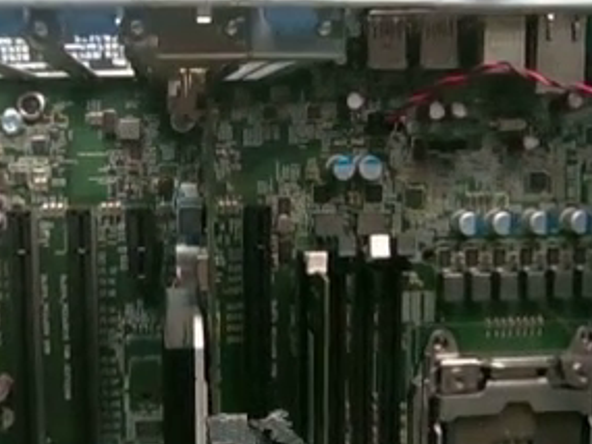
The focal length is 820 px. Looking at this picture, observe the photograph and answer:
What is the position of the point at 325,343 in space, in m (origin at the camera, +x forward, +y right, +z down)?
(0.293, 0.010, 0.043)

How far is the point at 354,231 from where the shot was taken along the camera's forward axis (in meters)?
0.297

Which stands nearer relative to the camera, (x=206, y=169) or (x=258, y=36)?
(x=258, y=36)

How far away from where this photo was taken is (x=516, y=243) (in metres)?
0.308

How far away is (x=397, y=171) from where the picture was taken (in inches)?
11.73

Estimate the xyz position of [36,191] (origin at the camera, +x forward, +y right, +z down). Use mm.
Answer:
(278, -90, -10)

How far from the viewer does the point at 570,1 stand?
14.6cm

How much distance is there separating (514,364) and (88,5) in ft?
0.745

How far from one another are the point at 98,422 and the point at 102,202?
0.079 m

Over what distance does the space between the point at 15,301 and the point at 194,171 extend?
0.077 metres

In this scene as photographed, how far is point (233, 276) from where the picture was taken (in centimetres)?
29.1

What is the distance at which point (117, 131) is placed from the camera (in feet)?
0.920

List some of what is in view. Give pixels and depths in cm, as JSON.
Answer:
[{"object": "gpu", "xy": [183, 368], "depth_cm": 22.1}, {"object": "CPU socket", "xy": [516, 438], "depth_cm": 31.5}]

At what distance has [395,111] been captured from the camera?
27.9cm

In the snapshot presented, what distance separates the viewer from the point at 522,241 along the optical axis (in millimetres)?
308

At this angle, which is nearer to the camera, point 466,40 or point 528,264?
point 466,40

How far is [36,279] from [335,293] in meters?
0.105
